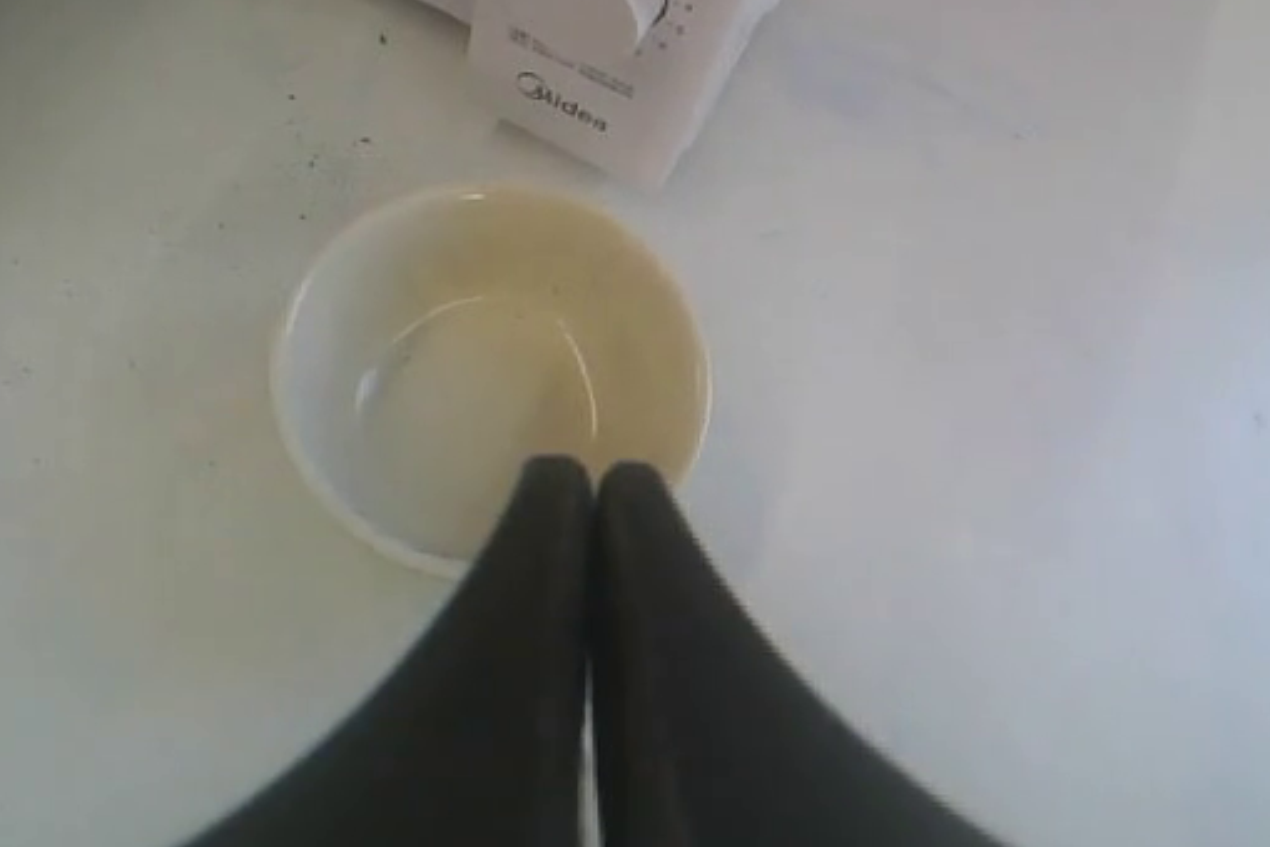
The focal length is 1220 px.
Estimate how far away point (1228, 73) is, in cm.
54.8
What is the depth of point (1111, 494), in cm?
42.5
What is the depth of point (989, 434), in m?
0.430
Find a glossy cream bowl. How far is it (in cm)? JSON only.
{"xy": [476, 330], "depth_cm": 41.4}
